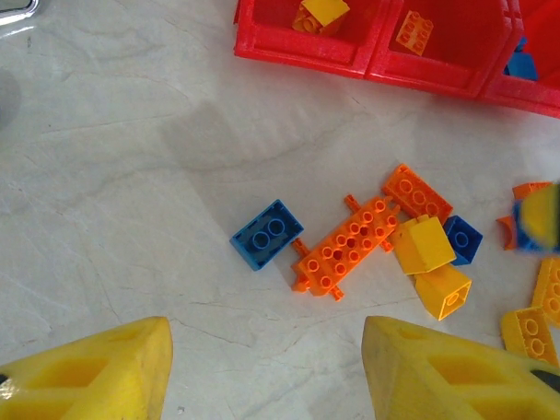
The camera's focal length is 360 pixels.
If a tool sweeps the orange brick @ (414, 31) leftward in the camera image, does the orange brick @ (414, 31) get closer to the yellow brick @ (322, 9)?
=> yes
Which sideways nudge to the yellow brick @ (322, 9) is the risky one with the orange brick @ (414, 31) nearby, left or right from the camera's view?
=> right
